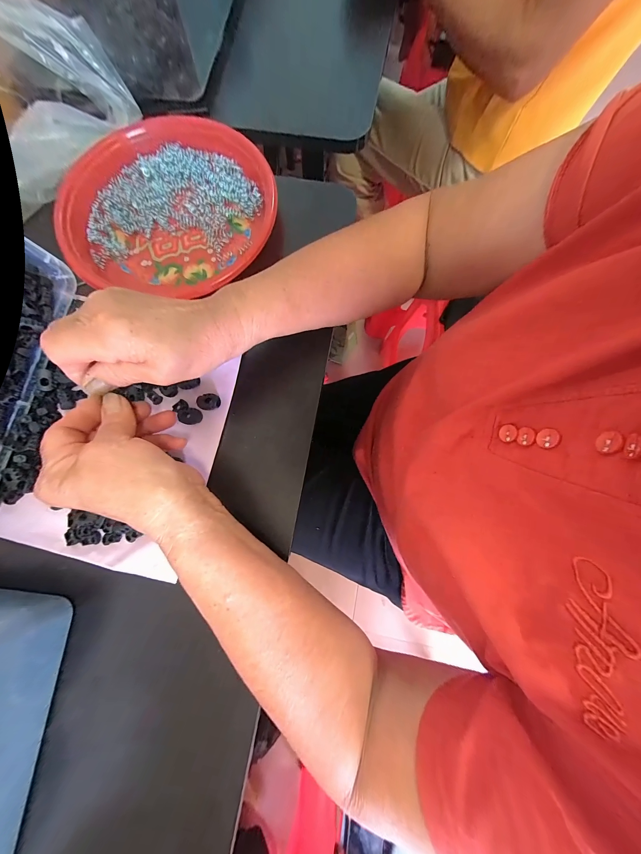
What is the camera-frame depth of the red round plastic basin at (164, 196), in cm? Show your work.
Opposite edges: (53, 206), (277, 206)
True size parallel to the image plane ~ 25.6 cm
Apparent size = 277 - 53 = 224 px
Focal length ~ 270 px
Depth = focal length * true size / apparent size = 270 * 25.6 / 224 = 30.9 cm
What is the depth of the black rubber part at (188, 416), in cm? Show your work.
Opposite edges: (177, 416), (202, 416)
True size parallel to the image plane ~ 2.6 cm
Apparent size = 202 - 177 = 25 px
Depth = focal length * true size / apparent size = 270 * 2.6 / 25 = 28.1 cm
